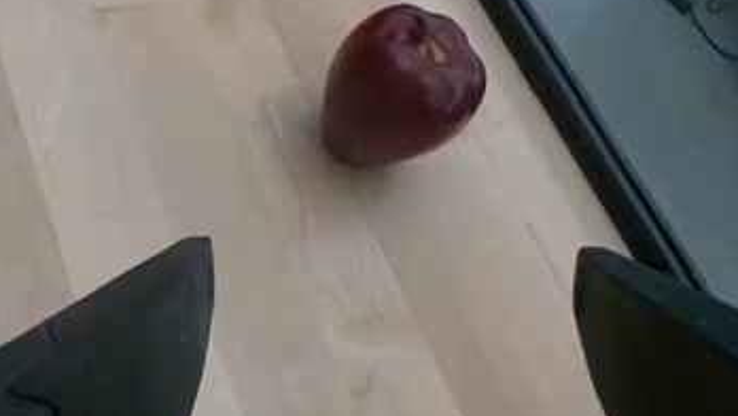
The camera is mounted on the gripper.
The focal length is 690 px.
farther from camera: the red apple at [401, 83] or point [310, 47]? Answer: point [310, 47]
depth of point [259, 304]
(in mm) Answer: ~302 millimeters
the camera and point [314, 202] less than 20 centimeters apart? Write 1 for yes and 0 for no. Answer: 0
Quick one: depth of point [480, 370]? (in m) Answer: ~0.337 meters
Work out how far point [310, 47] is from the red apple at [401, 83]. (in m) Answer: ~0.100 meters
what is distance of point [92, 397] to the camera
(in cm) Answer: ~6.5 centimeters
